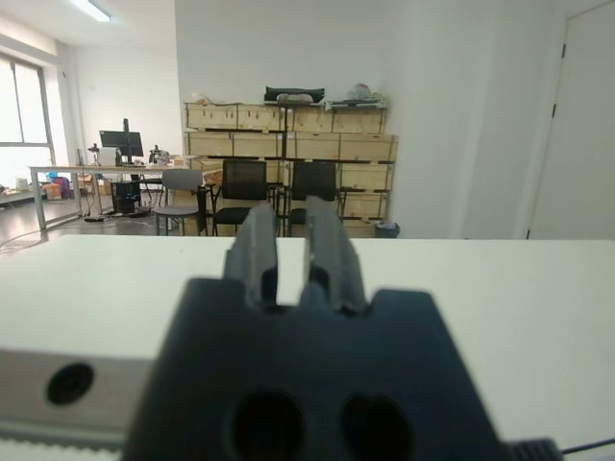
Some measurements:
Estimate depth: the point at (570, 397). Use cm. Answer: 23 cm.
Which is more close to camera, the point at (592, 54) or the point at (445, 98)? Answer: The point at (592, 54).
Along the viewing direction, how far away is the point at (517, 93), in cm? Answer: 202 cm.
Next, the distance between the point at (517, 93) and the point at (393, 81). Use cm. Answer: 99 cm.
How far is the point at (592, 54) to the point at (423, 103), in cm? Answer: 102 cm.
what is distance of the point at (393, 81) to the camera
Use cm. Answer: 261 cm.
